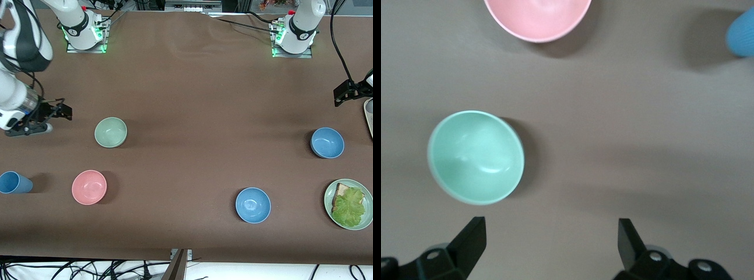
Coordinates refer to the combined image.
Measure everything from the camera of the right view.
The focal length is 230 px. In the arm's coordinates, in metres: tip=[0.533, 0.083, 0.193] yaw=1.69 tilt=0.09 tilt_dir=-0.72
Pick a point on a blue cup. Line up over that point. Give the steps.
Blue cup: at (742, 32)
Spot straight below the gripper: (569, 156)
Gap right in the picture ≈ 0.217 m
Gap up in the picture ≈ 0.166 m
Picture right, in the arm's axes = (cos(yaw), sin(yaw)) = (cos(1.69), sin(1.69)) = (-0.119, 0.993)
Picture up, in the arm's axes = (-sin(yaw), cos(yaw)) = (-0.993, -0.119)
Move = gap right × picture right + gap up × picture up = 0.217 × (-0.119, 0.993) + 0.166 × (-0.993, -0.119) = (-0.191, 0.196) m
New position = tip + move = (0.533, 0.083) + (-0.191, 0.196) = (0.342, 0.279) m
Length of the move = √((-0.191)² + 0.196²) = 0.274 m
Lined up before the move (within 0.02 m)? 0.274 ≥ 0.02, so no
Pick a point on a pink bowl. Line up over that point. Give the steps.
Pink bowl: at (537, 18)
Spot straight below the gripper: (569, 156)
Gap right in the picture ≈ -0.040 m
Gap up in the picture ≈ 0.201 m
Picture right, in the arm's axes = (cos(yaw), sin(yaw)) = (cos(1.69), sin(1.69)) = (-0.119, 0.993)
Picture up, in the arm's axes = (-sin(yaw), cos(yaw)) = (-0.993, -0.119)
Move = gap right × picture right + gap up × picture up = -0.040 × (-0.119, 0.993) + 0.201 × (-0.993, -0.119) = (-0.195, -0.064) m
New position = tip + move = (0.533, 0.083) + (-0.195, -0.064) = (0.338, 0.019) m
Length of the move = √((-0.195)² + (-0.064)²) = 0.205 m
Lined up before the move (within 0.02 m)? 0.205 ≥ 0.02, so no
